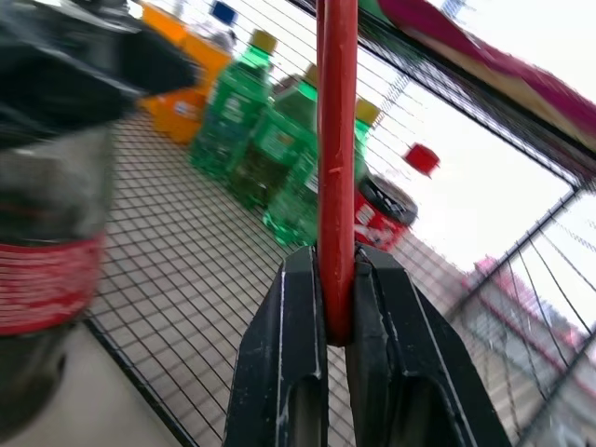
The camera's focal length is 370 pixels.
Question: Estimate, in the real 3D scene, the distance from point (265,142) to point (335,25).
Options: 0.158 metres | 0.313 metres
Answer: 0.313 metres

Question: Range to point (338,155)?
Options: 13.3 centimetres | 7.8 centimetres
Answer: 7.8 centimetres

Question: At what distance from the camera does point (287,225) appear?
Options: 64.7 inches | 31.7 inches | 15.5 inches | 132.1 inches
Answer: 15.5 inches

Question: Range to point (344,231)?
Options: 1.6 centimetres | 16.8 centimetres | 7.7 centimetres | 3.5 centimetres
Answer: 7.7 centimetres

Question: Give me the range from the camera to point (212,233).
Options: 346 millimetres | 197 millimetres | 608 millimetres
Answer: 346 millimetres

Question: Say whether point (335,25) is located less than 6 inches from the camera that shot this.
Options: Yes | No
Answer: Yes

